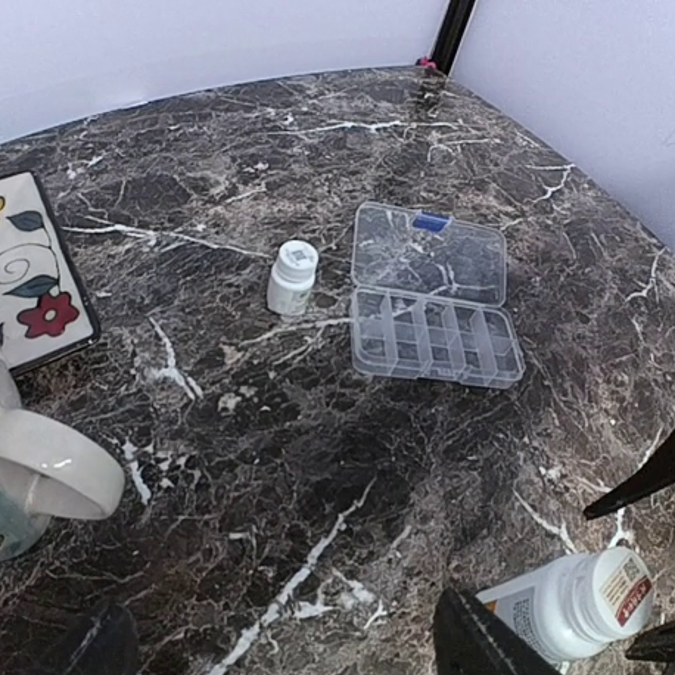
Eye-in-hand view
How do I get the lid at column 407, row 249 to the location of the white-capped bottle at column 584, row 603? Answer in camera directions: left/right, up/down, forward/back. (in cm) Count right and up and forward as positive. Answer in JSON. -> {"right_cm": 0.7, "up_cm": -18.6, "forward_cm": -26.0}
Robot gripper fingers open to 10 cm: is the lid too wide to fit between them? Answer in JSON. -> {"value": false}
